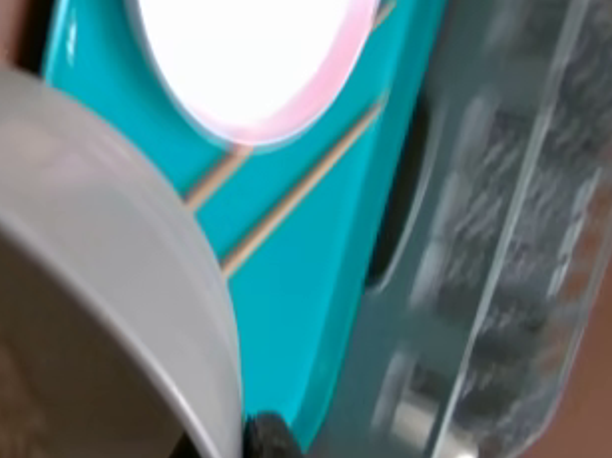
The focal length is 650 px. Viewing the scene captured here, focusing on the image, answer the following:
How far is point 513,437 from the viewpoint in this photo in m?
0.763

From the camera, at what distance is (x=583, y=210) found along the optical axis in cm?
81.3

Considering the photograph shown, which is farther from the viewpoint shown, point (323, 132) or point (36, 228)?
point (323, 132)

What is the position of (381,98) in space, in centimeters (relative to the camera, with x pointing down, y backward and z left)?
(-9.0, -44.9, -5.1)

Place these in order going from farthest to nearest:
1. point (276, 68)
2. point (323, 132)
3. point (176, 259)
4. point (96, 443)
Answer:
point (323, 132)
point (276, 68)
point (96, 443)
point (176, 259)

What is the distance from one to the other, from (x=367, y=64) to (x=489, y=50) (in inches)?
3.70

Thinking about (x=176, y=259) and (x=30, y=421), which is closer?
(x=176, y=259)

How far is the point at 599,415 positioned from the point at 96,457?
1.105m

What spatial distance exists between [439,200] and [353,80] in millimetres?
112

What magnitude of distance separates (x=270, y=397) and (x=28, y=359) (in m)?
0.317

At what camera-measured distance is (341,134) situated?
1.365 feet

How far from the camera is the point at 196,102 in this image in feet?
0.927

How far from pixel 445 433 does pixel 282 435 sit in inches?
18.03

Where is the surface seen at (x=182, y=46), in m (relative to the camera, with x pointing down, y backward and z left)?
(-0.080, -0.279, 0.055)

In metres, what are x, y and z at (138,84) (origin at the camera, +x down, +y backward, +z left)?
(-0.062, -0.268, 0.071)

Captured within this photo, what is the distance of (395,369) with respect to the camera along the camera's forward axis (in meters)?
0.479

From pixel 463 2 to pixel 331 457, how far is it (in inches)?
13.62

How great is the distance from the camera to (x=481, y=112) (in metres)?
0.457

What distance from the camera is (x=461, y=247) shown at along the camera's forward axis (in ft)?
1.517

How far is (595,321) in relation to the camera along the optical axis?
1.085 metres

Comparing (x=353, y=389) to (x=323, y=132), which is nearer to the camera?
(x=323, y=132)

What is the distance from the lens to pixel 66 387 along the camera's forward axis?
0.135 metres

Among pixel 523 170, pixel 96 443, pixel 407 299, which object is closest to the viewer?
pixel 96 443
